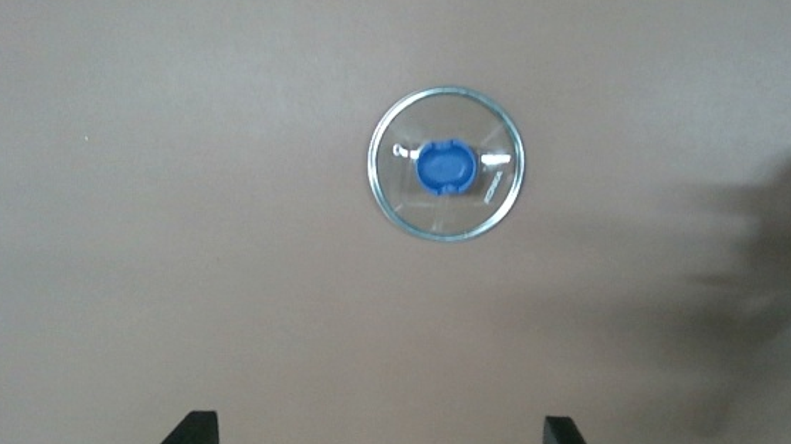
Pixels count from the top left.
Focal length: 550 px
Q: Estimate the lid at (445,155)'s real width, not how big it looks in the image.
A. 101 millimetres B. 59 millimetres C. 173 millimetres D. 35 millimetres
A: C
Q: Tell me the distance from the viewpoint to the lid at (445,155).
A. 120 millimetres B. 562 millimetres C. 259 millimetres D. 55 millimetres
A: B
